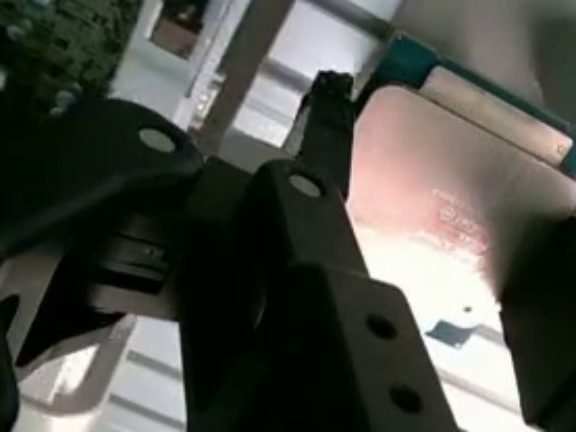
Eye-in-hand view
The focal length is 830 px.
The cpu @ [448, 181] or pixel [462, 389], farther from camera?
pixel [462, 389]
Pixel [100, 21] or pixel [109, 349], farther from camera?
pixel [100, 21]
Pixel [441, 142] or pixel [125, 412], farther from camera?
pixel [125, 412]
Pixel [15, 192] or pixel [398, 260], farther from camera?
pixel [398, 260]
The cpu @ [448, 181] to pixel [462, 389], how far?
~34.4 cm
